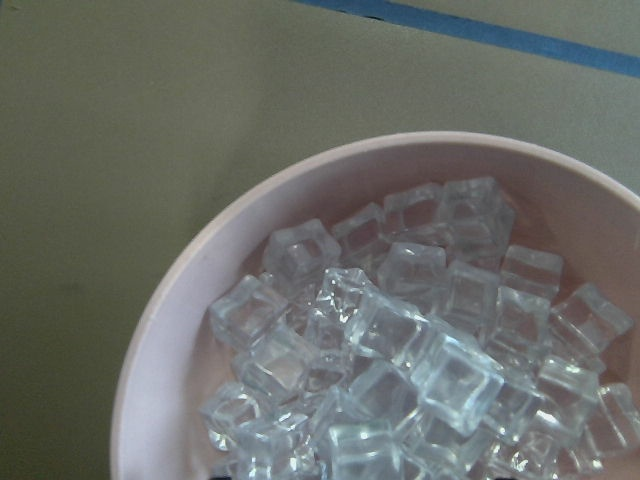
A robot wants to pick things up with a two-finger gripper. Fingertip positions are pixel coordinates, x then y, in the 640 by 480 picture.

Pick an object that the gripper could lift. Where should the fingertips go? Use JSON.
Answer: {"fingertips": [[411, 436], [469, 309]]}

